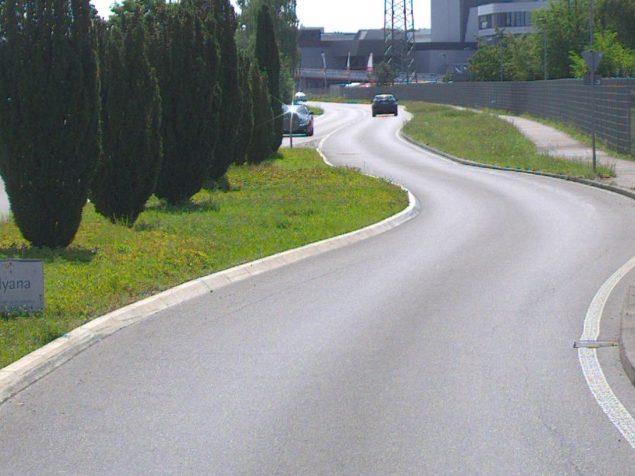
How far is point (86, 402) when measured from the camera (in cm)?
1322

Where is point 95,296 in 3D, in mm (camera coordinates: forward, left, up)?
(18888, 1729, -450)

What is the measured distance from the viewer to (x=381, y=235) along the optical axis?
30092 mm

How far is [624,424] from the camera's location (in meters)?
12.0

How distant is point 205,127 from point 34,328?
2169 centimetres

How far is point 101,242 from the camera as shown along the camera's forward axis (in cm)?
2444

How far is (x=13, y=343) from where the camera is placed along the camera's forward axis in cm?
1587

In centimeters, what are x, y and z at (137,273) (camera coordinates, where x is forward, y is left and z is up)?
(2094, 155, -31)

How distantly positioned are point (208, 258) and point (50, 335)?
7375 millimetres

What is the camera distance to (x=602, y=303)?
64.8ft

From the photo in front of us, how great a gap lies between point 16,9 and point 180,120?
23.0 feet

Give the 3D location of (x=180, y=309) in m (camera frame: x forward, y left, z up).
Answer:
(19.14, 1.08, -0.56)

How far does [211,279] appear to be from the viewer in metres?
21.6

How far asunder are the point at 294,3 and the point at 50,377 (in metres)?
52.9

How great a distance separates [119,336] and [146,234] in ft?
31.5

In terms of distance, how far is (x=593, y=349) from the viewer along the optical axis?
626 inches

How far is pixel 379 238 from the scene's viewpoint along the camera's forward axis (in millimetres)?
29504
